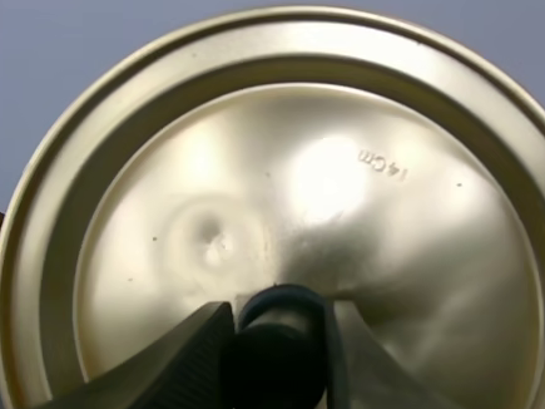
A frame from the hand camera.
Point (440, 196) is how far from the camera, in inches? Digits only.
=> 5.6
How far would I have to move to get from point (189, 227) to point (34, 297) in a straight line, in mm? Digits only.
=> 51
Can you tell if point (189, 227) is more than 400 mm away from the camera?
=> no
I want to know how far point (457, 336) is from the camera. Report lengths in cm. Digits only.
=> 13.8
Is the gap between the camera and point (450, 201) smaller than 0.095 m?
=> no
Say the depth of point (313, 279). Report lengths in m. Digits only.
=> 0.146
